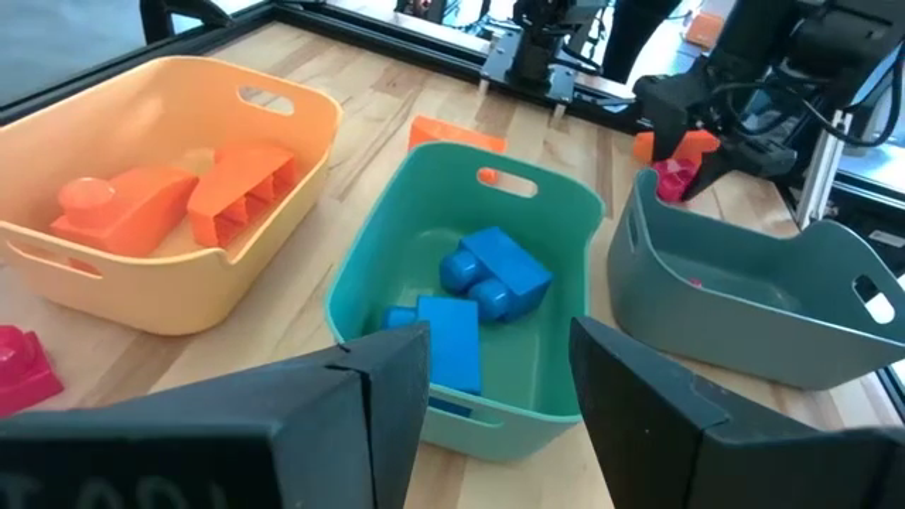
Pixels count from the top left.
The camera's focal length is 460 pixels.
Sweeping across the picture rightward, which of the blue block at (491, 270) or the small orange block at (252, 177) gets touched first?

the small orange block

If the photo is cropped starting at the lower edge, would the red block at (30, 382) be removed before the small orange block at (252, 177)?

yes

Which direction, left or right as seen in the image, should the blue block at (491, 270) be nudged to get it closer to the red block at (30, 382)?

left

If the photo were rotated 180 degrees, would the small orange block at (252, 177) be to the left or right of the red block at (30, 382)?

left

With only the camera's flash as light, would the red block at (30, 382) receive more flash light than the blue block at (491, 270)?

yes

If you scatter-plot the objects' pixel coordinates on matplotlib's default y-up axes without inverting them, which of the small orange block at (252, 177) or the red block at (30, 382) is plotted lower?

the small orange block

